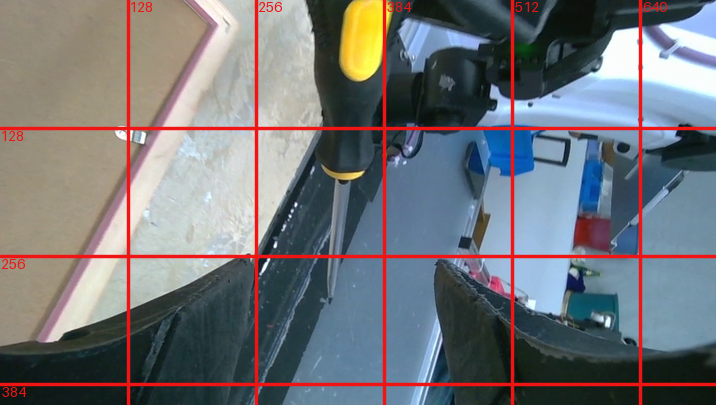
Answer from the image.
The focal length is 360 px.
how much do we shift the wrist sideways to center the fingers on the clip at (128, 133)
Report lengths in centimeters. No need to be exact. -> left 14
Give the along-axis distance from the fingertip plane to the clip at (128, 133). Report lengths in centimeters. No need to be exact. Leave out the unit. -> 10
